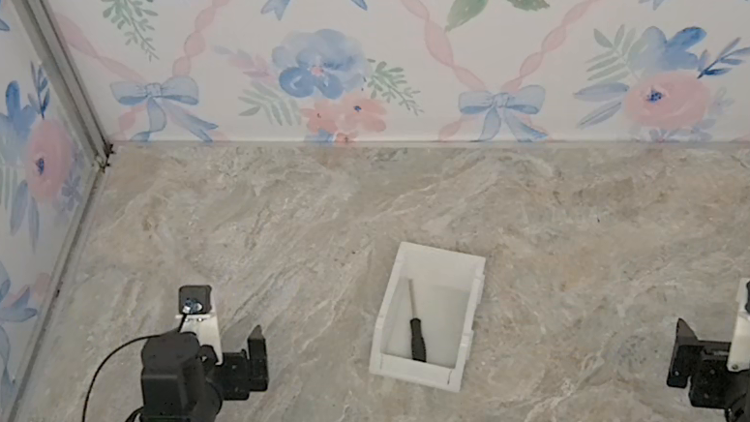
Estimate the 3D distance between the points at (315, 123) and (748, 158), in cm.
73.3
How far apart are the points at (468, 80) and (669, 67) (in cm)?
31.5
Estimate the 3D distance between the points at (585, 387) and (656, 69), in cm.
52.1
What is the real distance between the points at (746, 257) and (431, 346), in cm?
50.2
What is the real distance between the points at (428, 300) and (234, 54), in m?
0.483
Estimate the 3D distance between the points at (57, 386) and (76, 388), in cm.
2.8
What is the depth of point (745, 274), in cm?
106.3
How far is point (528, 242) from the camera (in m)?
1.103
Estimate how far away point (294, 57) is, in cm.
112.5
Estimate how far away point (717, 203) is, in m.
1.148
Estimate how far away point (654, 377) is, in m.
0.963
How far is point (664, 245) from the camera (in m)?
1.101
